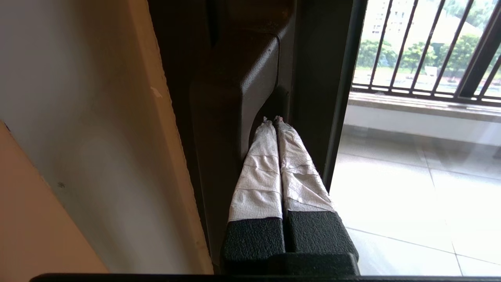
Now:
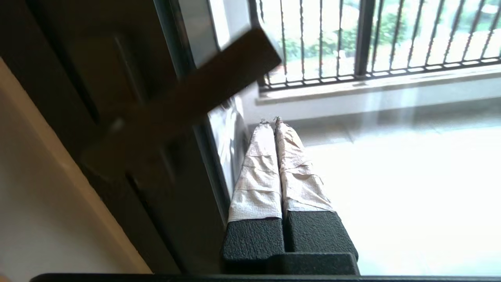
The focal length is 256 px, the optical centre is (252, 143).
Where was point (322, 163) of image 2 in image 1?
[387, 182]
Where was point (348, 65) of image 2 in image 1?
[450, 83]
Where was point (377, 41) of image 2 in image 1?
[499, 62]
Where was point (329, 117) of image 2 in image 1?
[408, 135]
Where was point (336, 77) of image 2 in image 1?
[432, 93]
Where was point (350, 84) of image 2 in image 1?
[446, 104]
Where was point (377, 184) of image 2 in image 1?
[449, 224]
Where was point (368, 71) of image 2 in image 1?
[475, 94]
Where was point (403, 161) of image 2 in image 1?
[492, 210]
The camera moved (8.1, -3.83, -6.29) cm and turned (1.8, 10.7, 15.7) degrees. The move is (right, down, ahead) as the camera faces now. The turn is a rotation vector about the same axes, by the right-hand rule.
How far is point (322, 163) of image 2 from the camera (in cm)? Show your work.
In image 1: (387, 182)
Lens distortion: small
With the camera's turn undone = (387, 182) rotated by (-1.8, -10.7, -15.7) degrees = (338, 158)
Disparity in x = 338 − 322 = 16 px
Pixels from centre = 338 − 252 = 86 px
Depth = (focal length × move right − pixels from centre × move ahead) ÷ disparity = (256 × 8.1 − 86 × (-6.29)) ÷ 16 = (2073.6 − (-540.94)) ÷ 16 = 2614.54 ÷ 16 = 163.4 cm
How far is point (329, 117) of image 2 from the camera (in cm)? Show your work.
In image 1: (408, 135)
Lens distortion: small
With the camera's turn undone = (408, 135) rotated by (-1.8, -10.7, -15.7) degrees = (343, 111)
Disparity in x = 343 − 329 = 14 px
Pixels from centre = 343 − 252 = 91 px
Depth = (focal length × move right − pixels from centre × move ahead) ÷ disparity = (256 × 8.1 − 91 × (-6.29)) ÷ 14 = (2073.6 − (-572.39)) ÷ 14 = 2645.99 ÷ 14 = 189.0 cm
